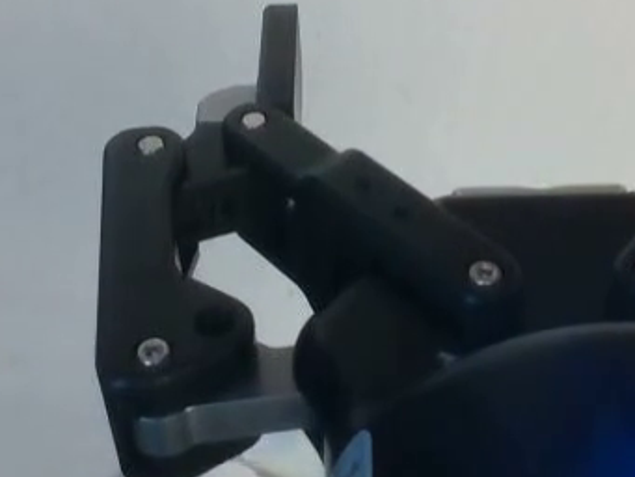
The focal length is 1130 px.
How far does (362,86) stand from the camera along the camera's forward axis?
1.852ft

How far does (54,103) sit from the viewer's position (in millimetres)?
576

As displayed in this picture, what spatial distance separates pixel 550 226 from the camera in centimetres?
15.1

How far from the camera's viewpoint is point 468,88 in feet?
1.85

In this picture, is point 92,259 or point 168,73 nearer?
point 168,73

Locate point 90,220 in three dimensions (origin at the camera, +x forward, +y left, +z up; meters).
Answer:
(0.638, 0.127, 0.010)

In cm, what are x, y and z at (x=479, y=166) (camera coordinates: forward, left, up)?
(60.4, -8.7, 3.8)

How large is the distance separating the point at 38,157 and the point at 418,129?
0.20m

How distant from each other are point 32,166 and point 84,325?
0.13m

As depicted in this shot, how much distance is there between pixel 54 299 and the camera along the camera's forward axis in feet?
2.25

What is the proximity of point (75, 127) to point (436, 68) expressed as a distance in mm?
188

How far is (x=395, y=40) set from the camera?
1.781 feet

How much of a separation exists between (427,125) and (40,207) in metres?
0.22

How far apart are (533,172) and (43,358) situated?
333 mm

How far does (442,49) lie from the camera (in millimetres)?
547

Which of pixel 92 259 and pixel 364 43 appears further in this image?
pixel 92 259

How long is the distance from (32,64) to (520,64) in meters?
0.24

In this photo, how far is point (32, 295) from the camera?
0.68 m

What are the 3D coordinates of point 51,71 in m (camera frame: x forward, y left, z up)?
(0.561, 0.131, 0.082)

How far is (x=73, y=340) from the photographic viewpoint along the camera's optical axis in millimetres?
715
